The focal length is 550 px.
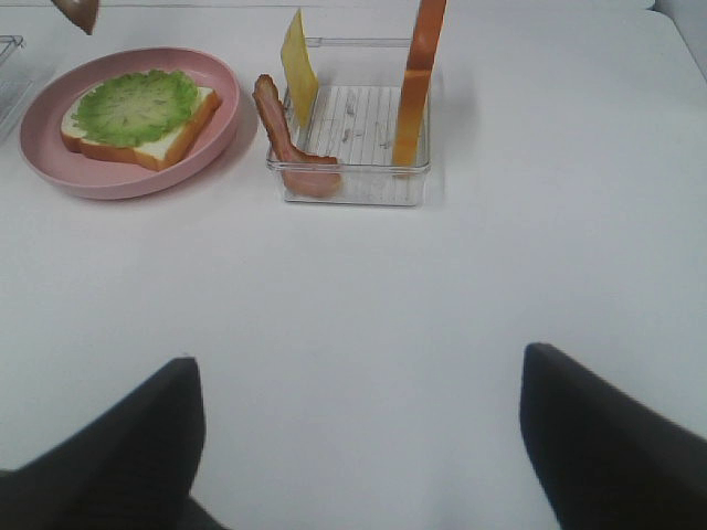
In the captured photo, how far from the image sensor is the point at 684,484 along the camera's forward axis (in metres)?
0.068

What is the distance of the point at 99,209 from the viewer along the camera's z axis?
0.483 meters

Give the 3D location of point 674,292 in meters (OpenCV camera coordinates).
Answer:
(0.234, 0.034, 0.407)

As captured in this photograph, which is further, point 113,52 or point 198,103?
point 113,52

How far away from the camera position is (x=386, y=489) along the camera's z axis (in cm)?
32.8

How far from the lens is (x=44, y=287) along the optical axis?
432 mm

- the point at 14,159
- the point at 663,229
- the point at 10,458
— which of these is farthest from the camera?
the point at 14,159

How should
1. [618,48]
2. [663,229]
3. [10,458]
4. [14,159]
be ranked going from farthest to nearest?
[618,48], [14,159], [663,229], [10,458]

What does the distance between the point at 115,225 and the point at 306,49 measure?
0.254 metres

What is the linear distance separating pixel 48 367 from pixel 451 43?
509 millimetres

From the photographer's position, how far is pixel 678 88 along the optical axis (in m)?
0.561

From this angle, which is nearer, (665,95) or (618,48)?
(665,95)

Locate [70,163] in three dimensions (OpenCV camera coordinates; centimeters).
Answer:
(-26.1, -7.5, 51.3)

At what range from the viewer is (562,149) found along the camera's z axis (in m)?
0.510

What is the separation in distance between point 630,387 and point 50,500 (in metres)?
0.370

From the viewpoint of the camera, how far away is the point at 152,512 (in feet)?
0.306

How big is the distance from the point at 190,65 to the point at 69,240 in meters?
0.231

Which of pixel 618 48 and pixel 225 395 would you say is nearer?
pixel 225 395

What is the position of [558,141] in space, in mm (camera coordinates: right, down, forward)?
(190, -96, 517)

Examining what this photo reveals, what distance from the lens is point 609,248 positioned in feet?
1.428

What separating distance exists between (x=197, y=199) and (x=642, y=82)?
18.02 inches

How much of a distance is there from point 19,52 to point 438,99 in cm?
48.9

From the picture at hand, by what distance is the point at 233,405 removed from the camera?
1.195ft
